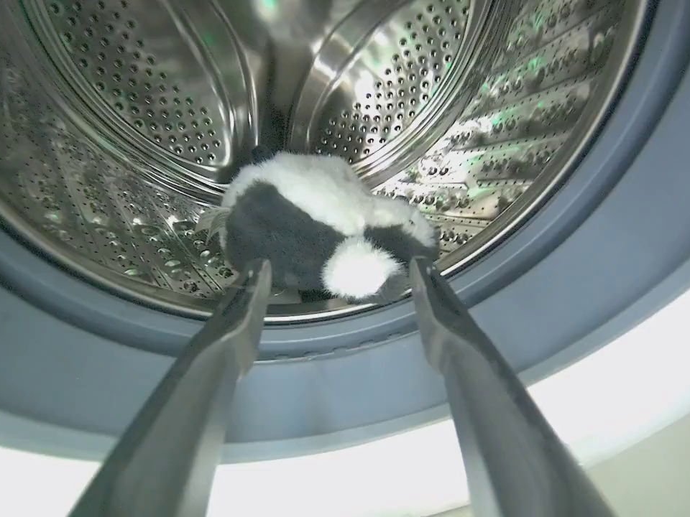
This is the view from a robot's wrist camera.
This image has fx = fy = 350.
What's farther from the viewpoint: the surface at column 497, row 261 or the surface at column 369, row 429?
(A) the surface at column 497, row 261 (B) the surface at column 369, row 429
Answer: (A)
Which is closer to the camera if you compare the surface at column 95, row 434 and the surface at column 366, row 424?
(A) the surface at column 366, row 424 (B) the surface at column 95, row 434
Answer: (B)
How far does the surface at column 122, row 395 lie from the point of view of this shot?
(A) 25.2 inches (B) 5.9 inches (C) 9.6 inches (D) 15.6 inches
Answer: (B)
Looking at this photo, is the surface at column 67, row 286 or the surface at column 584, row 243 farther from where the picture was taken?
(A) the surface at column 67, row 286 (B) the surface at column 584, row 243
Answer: (B)
